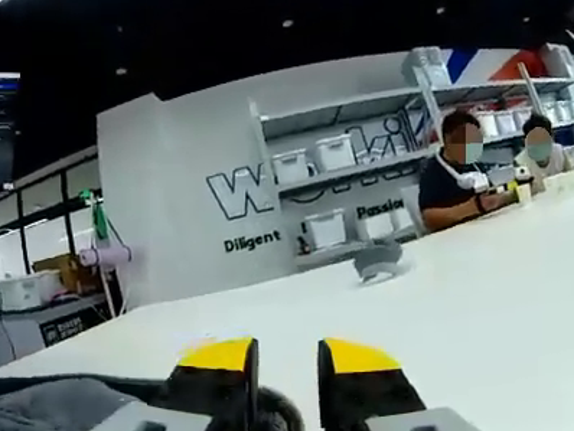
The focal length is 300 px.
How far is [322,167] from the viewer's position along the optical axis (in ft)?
7.392

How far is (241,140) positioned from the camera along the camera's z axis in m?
2.876

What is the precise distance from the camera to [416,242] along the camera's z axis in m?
1.085

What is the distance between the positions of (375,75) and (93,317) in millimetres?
3647

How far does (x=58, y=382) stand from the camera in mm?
224

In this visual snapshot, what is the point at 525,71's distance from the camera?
2350 millimetres

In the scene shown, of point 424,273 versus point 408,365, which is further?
point 424,273

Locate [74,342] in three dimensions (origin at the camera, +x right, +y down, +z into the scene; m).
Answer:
(-0.556, 0.345, 0.608)

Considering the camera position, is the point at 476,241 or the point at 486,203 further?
the point at 486,203

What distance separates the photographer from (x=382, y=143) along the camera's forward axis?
290.6cm

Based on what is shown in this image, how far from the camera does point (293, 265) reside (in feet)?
7.419

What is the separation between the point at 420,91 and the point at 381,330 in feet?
8.219

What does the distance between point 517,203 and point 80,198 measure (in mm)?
4226

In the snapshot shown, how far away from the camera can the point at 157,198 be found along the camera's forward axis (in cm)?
272.2

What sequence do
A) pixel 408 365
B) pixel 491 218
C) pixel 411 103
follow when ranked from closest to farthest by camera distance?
pixel 408 365 → pixel 491 218 → pixel 411 103

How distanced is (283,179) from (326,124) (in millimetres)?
840

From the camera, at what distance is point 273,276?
2.815m

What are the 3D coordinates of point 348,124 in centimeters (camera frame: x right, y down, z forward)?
(61.0, -89.7, 288.8)

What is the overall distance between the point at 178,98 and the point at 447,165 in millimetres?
2658

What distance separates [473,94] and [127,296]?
13.364 feet

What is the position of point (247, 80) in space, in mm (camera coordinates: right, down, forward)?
(-415, -1402, 2922)

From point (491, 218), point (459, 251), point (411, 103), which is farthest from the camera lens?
point (411, 103)

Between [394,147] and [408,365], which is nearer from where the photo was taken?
[408,365]
